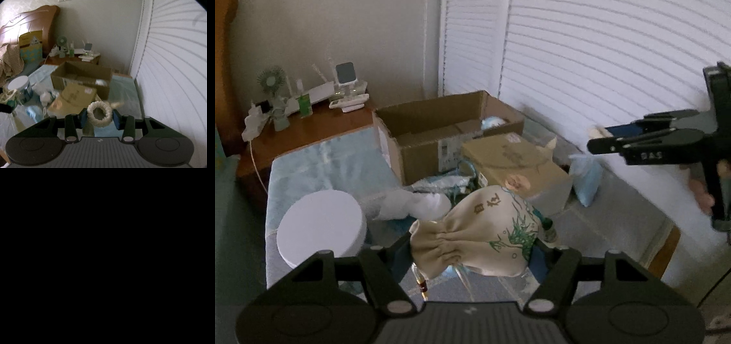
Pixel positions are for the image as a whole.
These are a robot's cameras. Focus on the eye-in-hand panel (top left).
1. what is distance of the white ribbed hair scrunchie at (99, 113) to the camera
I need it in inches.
11 in.
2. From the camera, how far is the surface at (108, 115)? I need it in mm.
135 mm.
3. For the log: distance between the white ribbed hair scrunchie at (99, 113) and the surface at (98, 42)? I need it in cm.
83 cm.
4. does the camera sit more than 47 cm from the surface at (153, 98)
No.
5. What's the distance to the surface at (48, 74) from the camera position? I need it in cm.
44 cm.
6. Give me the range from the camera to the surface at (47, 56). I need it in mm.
836 mm.
